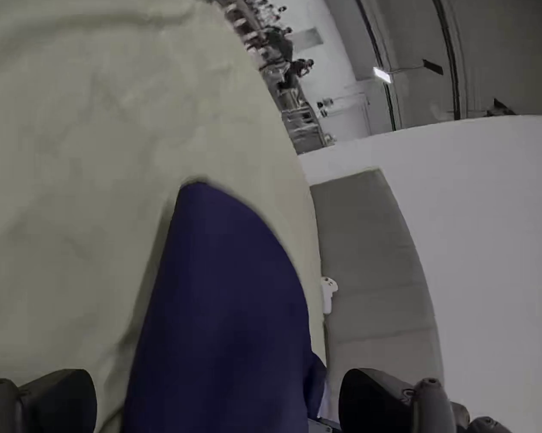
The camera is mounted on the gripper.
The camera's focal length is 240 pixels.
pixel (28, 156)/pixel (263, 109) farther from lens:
pixel (263, 109)
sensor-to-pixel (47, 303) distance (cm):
6.8
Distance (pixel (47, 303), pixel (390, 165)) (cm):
143.1
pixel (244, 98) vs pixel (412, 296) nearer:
pixel (244, 98)
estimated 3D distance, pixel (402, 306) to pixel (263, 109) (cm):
70.9
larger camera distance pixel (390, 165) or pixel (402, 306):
pixel (390, 165)
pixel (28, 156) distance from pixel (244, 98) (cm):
44.9
